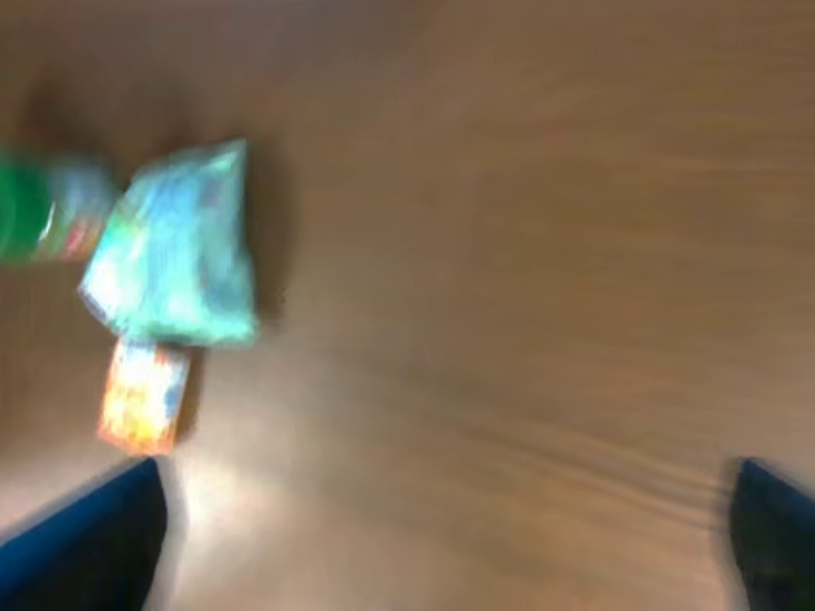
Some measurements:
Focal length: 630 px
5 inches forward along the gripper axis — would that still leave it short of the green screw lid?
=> Yes
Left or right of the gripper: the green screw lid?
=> Left
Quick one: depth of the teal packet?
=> ~15.4 inches
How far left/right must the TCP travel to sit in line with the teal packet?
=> Left 6.9 inches
